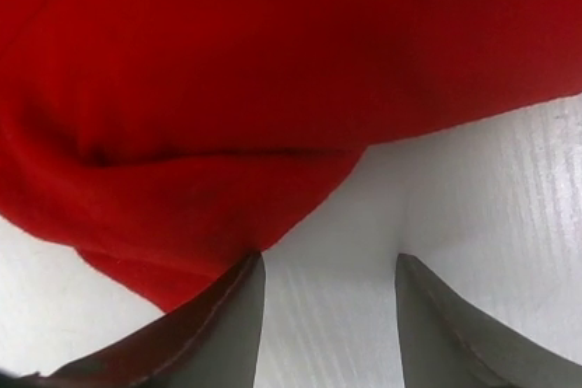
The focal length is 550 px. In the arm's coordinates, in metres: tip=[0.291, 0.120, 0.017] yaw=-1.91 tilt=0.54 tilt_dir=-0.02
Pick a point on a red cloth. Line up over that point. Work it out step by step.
Red cloth: at (147, 59)
Where the gripper would land: (331, 259)
Gap right in the picture ≈ -0.042 m
Gap up in the picture ≈ 0.057 m
Picture right, in the arm's axes = (cos(yaw), sin(yaw)) = (cos(-1.91), sin(-1.91)) = (-0.333, -0.943)
Picture up, in the arm's axes = (-sin(yaw), cos(yaw)) = (0.943, -0.333)
Move = gap right * picture right + gap up * picture up = -0.042 * (-0.333, -0.943) + 0.057 * (0.943, -0.333) = (0.068, 0.021) m
Target = tip + move = (0.291, 0.120) + (0.068, 0.021) = (0.359, 0.141) m
Length of the move = sqrt(0.068^2 + 0.021^2) = 0.071 m
Lined up before the move (within 0.02 m)? 0.071 >= 0.02, so no
